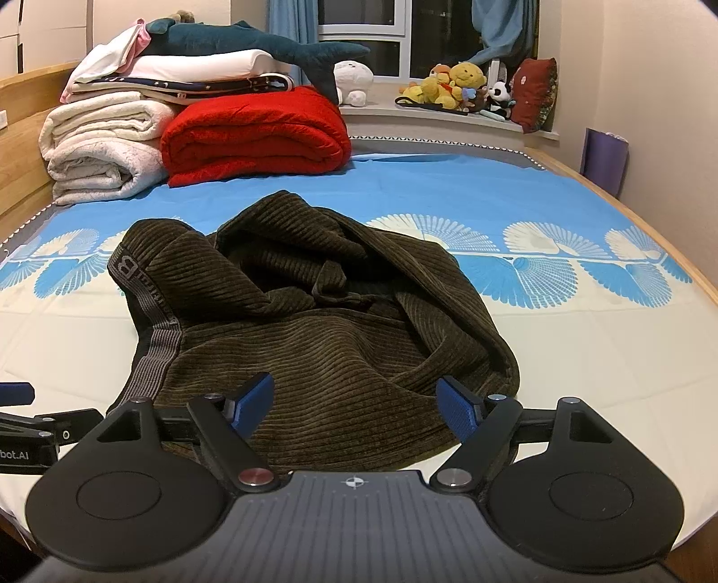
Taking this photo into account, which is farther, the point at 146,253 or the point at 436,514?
the point at 146,253

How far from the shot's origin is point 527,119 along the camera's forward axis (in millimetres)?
1201

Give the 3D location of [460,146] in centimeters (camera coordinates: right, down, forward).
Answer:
(43.0, -64.1, 124.2)

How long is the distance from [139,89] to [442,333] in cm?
112.4

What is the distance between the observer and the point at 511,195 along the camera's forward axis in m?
0.799

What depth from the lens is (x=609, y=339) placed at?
1.234 feet

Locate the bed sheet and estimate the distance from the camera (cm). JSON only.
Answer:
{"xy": [584, 354], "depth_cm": 35.8}

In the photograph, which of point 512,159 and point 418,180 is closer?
point 418,180

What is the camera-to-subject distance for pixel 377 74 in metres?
1.801

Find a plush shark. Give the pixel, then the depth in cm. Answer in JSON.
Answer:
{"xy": [251, 45], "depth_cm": 81.6}

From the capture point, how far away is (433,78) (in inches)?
52.16

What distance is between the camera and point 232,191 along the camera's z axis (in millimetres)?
788

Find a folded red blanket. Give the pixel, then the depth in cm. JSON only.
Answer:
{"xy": [255, 134], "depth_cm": 78.9}

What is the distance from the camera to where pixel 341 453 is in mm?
241

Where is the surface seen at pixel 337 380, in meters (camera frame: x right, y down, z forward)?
(-0.016, 0.067, 0.278)

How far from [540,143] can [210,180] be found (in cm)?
138.0

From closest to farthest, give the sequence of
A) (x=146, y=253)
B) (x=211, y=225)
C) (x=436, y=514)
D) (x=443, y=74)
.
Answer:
(x=436, y=514) < (x=146, y=253) < (x=211, y=225) < (x=443, y=74)

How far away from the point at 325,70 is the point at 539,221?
782 millimetres

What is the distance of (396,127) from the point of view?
49.72 inches

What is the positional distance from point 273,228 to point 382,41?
2.019 metres
